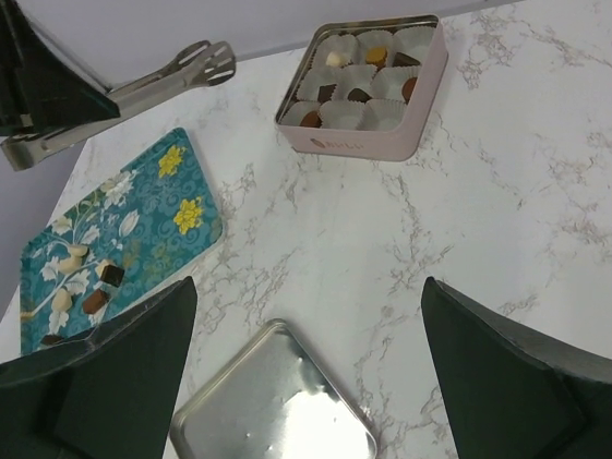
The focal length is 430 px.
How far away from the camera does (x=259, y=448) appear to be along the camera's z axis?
43.4cm

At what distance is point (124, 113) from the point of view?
41.7 centimetres

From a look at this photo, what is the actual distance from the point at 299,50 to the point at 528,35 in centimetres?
34.1

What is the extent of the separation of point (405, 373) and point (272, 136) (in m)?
0.38

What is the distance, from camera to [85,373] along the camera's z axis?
7.9 centimetres

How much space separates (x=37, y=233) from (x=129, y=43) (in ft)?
1.35

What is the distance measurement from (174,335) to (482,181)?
0.41 m

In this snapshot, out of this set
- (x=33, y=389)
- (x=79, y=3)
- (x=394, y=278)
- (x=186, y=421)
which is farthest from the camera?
(x=79, y=3)

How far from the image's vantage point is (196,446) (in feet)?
1.53

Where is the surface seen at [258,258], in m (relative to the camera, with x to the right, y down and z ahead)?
(-0.061, 0.037, 0.544)

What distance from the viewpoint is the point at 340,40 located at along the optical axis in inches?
23.71

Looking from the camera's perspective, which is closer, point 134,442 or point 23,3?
point 134,442

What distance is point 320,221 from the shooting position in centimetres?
52.7

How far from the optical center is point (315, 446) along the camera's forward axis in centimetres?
41.1

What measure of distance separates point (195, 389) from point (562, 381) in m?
0.49

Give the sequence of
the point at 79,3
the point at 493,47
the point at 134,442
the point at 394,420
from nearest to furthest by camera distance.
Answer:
1. the point at 134,442
2. the point at 394,420
3. the point at 493,47
4. the point at 79,3

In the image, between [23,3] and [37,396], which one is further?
[23,3]

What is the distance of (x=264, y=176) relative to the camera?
60.3 cm

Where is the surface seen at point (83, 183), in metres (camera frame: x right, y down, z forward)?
(-0.416, -0.086, 0.798)

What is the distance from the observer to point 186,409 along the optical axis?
0.49 meters

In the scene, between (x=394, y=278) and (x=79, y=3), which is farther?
(x=79, y=3)

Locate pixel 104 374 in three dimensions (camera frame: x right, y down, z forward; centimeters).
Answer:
(-4.1, 2.9, 8.6)

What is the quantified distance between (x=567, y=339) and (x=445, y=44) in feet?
1.23
